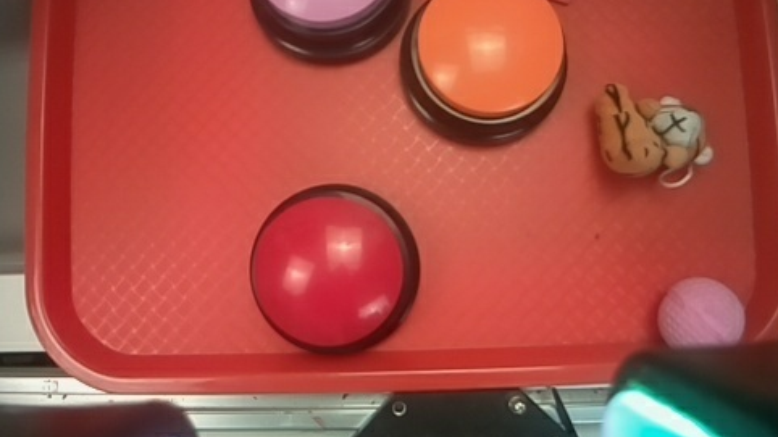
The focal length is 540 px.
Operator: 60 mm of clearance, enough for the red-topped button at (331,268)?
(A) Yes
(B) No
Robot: B
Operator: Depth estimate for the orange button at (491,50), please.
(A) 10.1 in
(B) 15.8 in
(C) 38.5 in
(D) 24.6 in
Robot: A
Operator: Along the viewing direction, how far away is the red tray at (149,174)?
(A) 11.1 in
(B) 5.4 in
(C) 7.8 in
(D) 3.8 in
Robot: A
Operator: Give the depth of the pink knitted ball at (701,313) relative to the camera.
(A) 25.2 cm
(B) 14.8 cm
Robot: A
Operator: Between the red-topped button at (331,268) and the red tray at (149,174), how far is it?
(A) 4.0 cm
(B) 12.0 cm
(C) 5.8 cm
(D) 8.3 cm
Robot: B
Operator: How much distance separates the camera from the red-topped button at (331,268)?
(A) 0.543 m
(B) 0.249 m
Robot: B
